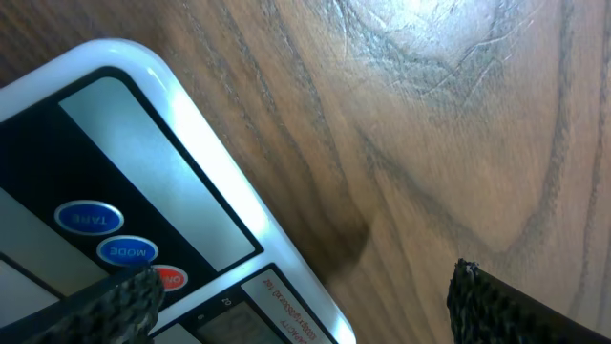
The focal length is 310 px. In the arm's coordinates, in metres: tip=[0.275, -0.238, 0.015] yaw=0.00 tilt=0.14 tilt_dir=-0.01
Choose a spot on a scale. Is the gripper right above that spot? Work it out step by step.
Scale: at (128, 192)
Going straight down, the gripper lands at: (298, 248)
Offset right in the image: about -0.047 m
Offset up in the image: about 0.030 m
Image right, in the arm's axes = (cos(yaw), sin(yaw)) = (cos(0.00), sin(0.00)) = (1.000, 0.000)
Image up, in the arm's axes = (-sin(yaw), cos(yaw)) = (0.000, 1.000)
Move = offset right * image right + offset up * image up = -0.047 * (1.000, 0.000) + 0.030 * (0.000, 1.000) = (-0.047, 0.030) m
New position = tip + move = (0.275, -0.238) + (-0.047, 0.030) = (0.228, -0.208) m
Length of the move = sqrt((-0.047)^2 + 0.030^2) = 0.056 m
Lined up (within 0.02 m)? 0.056 >= 0.02, so no
